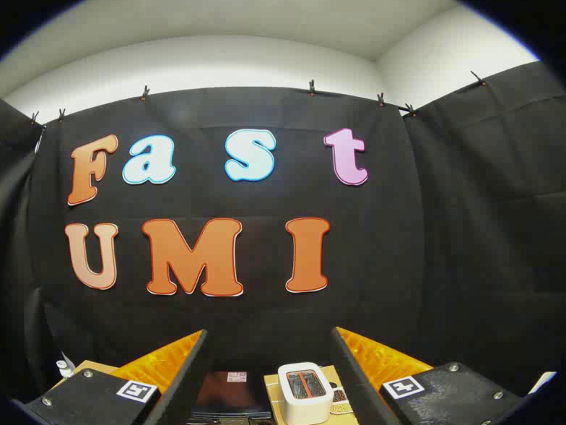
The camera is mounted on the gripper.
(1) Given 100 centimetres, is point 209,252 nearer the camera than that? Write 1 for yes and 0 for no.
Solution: 1
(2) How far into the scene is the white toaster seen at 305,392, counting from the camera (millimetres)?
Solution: I'd estimate 400 millimetres.
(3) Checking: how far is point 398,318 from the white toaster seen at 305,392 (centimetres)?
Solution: Looks like 58.4 centimetres.
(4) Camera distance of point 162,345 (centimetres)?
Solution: Roughly 65.3 centimetres.
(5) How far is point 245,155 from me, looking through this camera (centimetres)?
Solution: Close to 83.6 centimetres.
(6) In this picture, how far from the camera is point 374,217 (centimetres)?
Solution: Somewhere near 86.6 centimetres.
